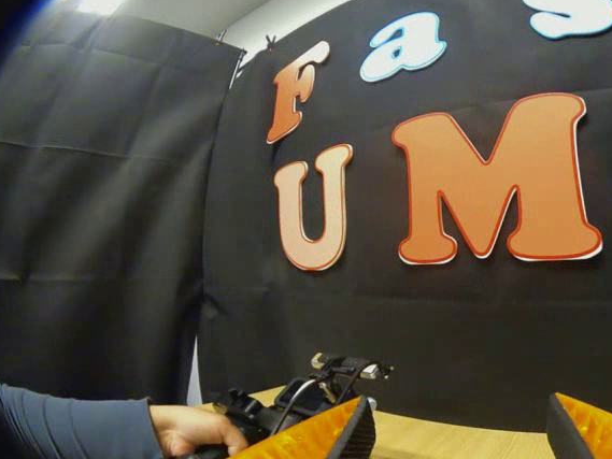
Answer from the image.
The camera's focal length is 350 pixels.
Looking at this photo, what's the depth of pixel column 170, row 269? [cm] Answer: 99.7
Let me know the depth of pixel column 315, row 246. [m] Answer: 0.784
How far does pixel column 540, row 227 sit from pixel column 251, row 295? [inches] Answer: 29.9
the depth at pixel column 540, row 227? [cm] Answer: 40.1
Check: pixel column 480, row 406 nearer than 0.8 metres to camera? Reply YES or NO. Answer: YES
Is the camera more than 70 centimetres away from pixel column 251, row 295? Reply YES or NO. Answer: YES
